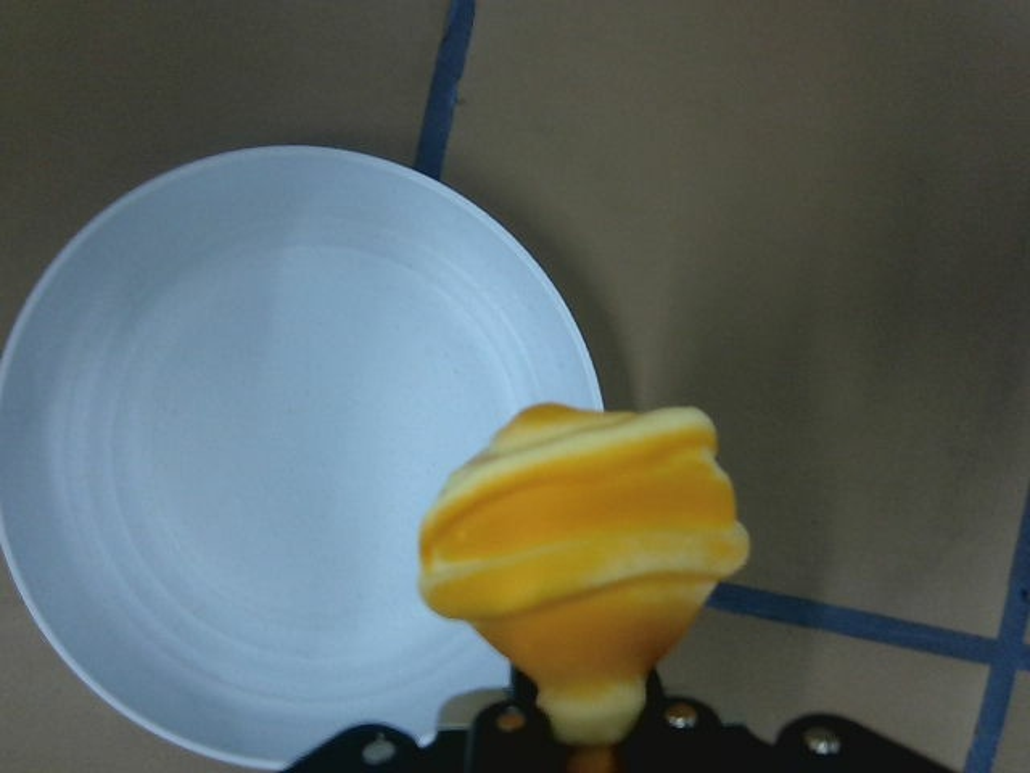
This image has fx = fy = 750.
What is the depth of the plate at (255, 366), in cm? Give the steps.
Real span ≈ 20.8 cm
Edge pixels: (177, 743), (376, 159)
Span in pixels = √((376 − 177)² + (743 − 159)²) = 617 px
Distance from the camera = focal length × real span / span in pixels = 750 × 20.8 / 617 = 25.3 cm
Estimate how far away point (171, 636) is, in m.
0.270
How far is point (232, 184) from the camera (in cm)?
24.6
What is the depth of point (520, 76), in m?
0.264
